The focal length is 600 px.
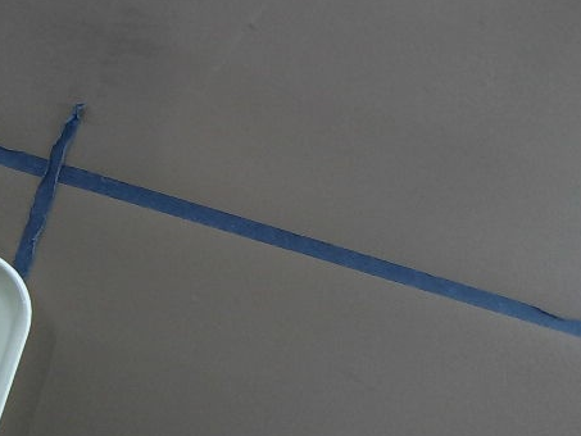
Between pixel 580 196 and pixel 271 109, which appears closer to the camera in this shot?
pixel 271 109

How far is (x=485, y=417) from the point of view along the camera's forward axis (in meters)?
0.355

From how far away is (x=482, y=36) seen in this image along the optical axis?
36.2cm

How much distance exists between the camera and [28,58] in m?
0.308

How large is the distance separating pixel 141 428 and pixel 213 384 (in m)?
0.044

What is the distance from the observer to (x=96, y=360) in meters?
0.310

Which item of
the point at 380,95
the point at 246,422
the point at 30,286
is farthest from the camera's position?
the point at 380,95

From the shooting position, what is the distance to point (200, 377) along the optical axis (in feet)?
1.056

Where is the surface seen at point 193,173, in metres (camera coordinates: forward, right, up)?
(0.324, -0.053, 0.024)

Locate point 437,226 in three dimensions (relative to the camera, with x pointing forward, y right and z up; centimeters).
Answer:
(35.2, 8.5, -0.5)

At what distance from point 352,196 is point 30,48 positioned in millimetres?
193

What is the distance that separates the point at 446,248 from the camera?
1.158 feet

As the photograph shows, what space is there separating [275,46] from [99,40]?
96 millimetres

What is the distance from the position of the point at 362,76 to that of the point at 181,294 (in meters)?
0.160

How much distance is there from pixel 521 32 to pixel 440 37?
52 millimetres

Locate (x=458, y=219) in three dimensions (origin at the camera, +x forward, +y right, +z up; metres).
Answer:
(0.355, 0.098, -0.001)

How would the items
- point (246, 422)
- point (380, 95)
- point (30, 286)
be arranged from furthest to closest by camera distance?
1. point (380, 95)
2. point (246, 422)
3. point (30, 286)

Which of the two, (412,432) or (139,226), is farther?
(412,432)

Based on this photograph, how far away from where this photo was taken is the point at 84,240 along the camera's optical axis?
0.311 m

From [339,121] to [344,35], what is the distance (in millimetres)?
50

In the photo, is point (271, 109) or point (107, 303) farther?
point (271, 109)

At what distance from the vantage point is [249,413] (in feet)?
1.072

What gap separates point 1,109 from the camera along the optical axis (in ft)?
0.998
